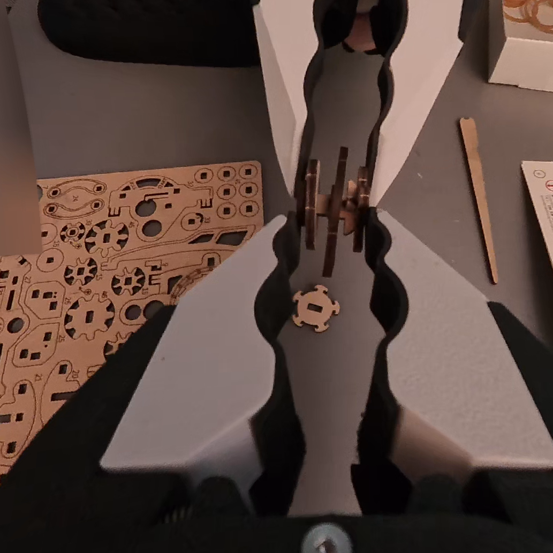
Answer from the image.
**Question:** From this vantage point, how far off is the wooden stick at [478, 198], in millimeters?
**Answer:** The wooden stick at [478, 198] sits about 218 mm away.

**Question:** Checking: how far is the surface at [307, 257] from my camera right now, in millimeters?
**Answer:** Depth: 222 mm.

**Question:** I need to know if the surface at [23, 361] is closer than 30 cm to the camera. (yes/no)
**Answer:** yes

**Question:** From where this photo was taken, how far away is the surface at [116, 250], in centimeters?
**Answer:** It's about 23.5 cm away.

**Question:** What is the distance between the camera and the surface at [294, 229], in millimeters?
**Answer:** Maybe 129 mm.

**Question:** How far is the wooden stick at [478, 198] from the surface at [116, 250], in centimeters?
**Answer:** My estimate is 19.3 cm.

